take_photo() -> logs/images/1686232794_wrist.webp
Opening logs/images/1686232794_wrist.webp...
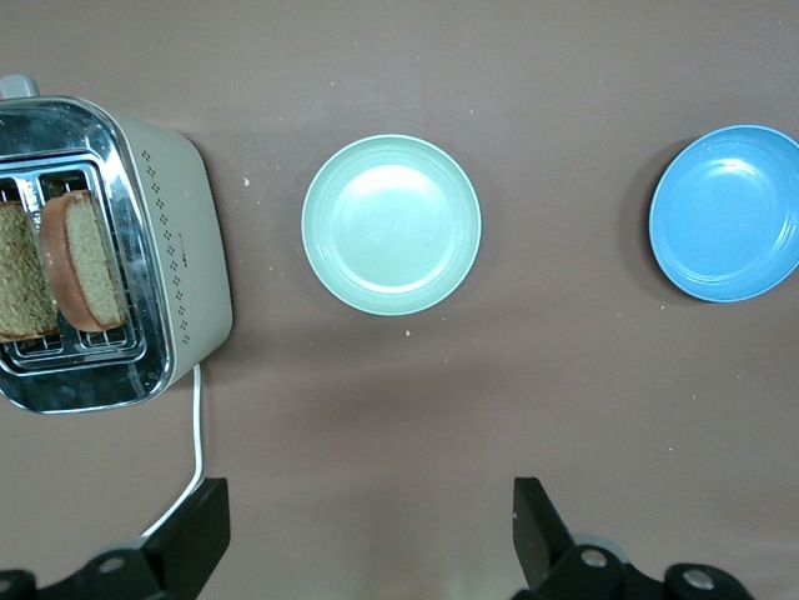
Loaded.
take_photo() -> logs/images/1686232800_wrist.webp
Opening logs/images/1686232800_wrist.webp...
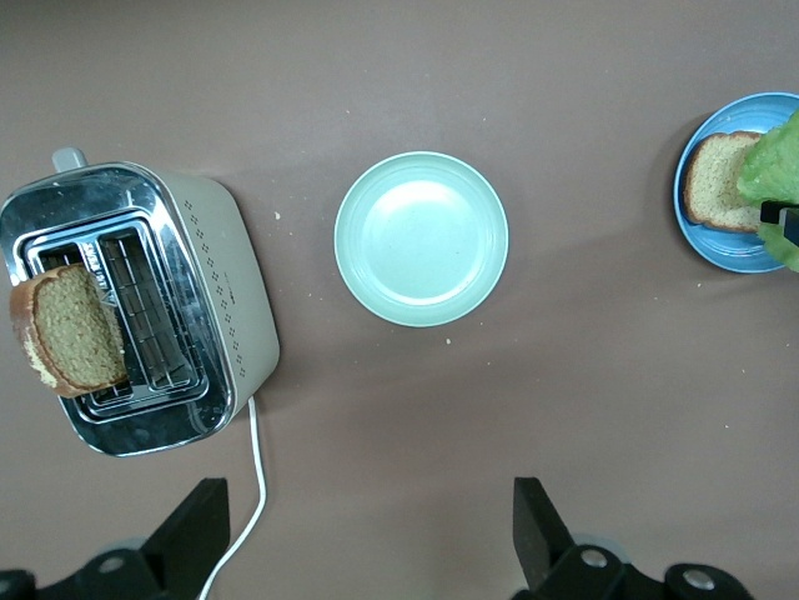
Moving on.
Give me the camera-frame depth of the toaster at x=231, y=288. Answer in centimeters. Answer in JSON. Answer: {"result_cm": 46.5}
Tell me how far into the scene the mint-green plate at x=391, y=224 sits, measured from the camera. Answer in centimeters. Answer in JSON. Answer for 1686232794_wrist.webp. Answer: {"result_cm": 54.9}
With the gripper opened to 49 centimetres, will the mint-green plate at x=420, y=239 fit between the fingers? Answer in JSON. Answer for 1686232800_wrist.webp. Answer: {"result": true}
